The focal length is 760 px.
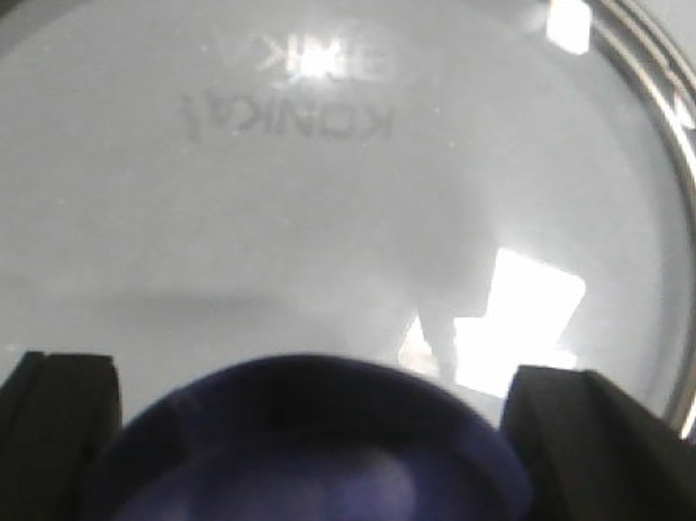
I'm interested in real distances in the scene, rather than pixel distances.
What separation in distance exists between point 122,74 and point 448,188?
0.208 ft

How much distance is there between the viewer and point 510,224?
0.496 feet

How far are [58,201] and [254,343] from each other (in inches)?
1.85

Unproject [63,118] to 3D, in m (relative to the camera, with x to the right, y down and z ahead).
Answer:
(-0.051, -0.026, 0.135)

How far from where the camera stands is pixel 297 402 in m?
0.092

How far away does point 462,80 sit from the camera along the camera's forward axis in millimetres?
139

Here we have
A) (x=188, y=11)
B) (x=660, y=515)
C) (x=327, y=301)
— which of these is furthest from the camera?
(x=327, y=301)

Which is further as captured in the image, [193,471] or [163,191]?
[163,191]

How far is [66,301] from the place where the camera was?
0.148 m

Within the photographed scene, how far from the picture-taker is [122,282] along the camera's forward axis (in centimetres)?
14.8

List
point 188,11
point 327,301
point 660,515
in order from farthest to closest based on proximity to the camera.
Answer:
1. point 327,301
2. point 188,11
3. point 660,515

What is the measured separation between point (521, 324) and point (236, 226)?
0.062 meters

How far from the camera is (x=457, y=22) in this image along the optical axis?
0.445ft

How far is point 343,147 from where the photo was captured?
0.142 meters

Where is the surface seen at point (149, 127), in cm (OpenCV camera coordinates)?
(-3.6, -2.4, 13.7)

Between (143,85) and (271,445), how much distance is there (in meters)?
0.073

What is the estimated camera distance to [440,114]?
141 millimetres

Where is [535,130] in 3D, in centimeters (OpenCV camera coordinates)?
(3.5, -2.4, 14.4)

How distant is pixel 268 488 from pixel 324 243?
6.4 cm

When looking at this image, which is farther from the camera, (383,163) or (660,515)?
(383,163)

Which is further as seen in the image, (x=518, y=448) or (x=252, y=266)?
(x=252, y=266)

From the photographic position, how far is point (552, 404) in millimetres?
100

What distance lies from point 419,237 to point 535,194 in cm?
2.3
